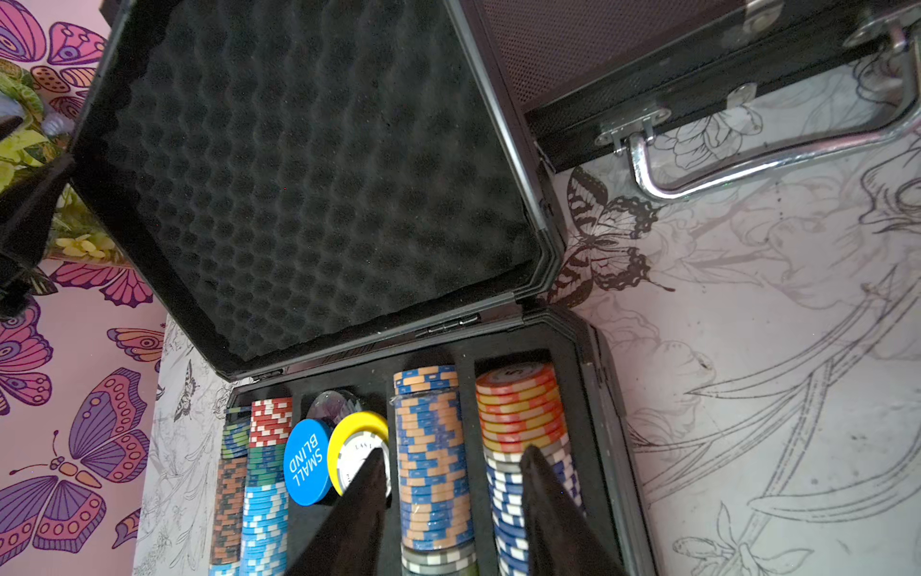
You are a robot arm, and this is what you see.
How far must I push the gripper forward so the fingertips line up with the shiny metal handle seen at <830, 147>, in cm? 8.4 centimeters in the pointing direction.
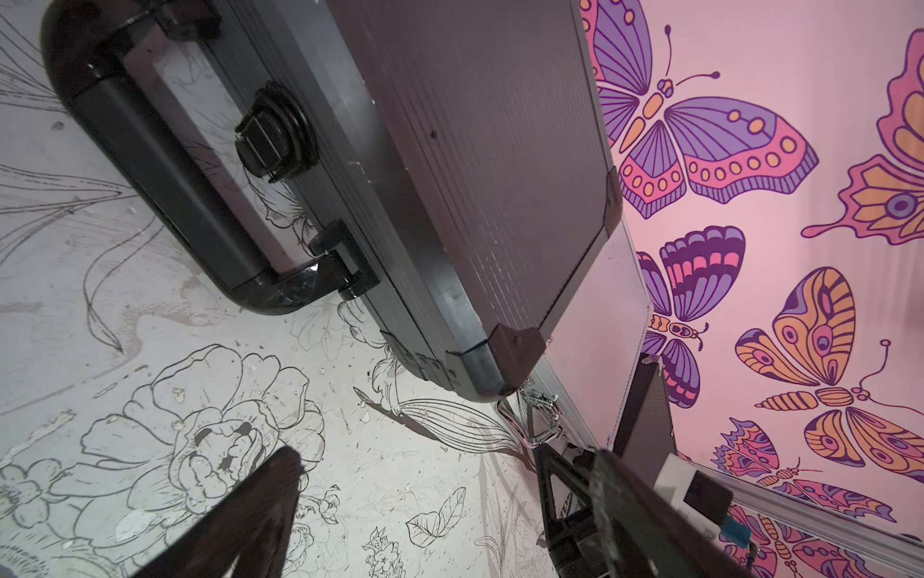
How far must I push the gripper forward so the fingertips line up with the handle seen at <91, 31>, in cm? 8.4 centimeters in the pointing direction.
